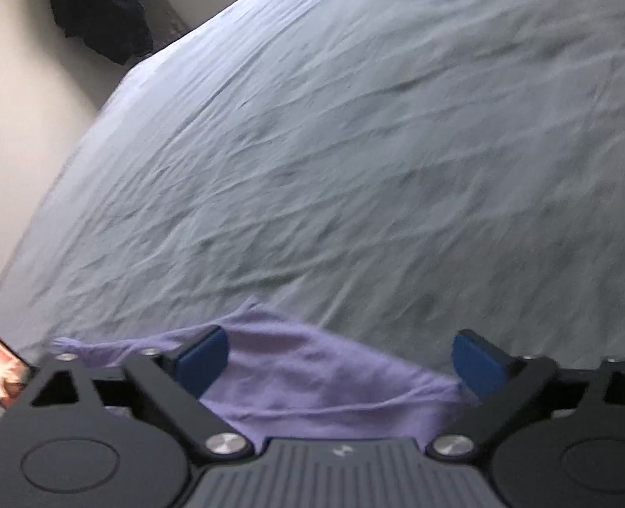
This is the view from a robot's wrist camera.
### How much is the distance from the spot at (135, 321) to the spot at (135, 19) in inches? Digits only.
92.5

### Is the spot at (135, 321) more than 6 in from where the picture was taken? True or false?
true

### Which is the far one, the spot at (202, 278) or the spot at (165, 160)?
spot at (165, 160)

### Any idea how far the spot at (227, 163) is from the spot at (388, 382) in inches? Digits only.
11.9

